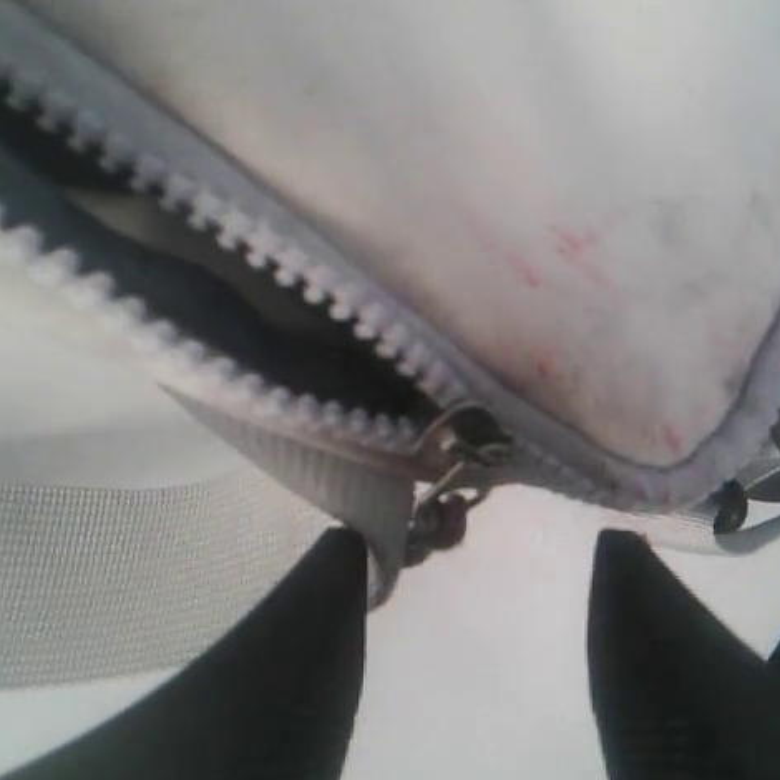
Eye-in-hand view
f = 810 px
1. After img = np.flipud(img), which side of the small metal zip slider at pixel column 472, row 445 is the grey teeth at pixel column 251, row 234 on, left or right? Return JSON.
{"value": "left"}
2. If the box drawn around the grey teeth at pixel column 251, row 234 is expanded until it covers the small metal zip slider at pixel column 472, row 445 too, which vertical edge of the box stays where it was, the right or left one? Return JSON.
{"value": "left"}
